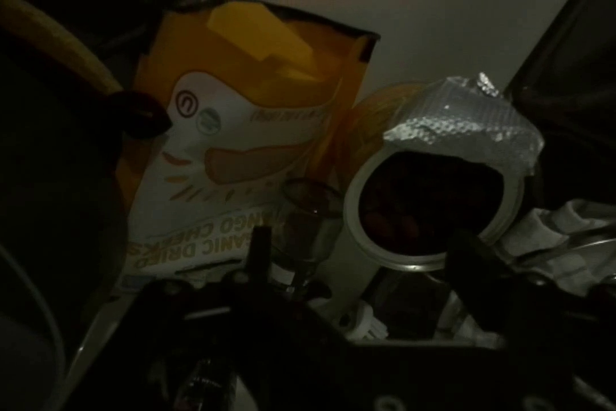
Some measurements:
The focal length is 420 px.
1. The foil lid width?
Approximately 2.4 in.
